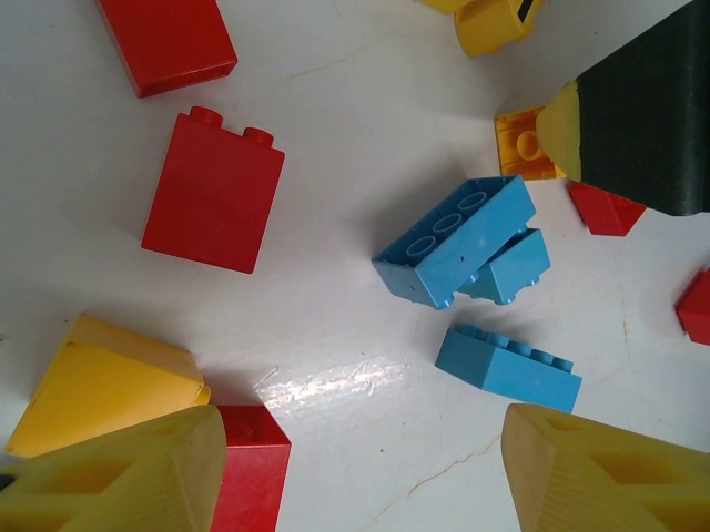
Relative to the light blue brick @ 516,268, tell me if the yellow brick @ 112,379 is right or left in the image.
left

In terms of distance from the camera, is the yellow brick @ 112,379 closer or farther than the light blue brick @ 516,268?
closer

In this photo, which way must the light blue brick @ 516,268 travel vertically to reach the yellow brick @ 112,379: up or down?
down

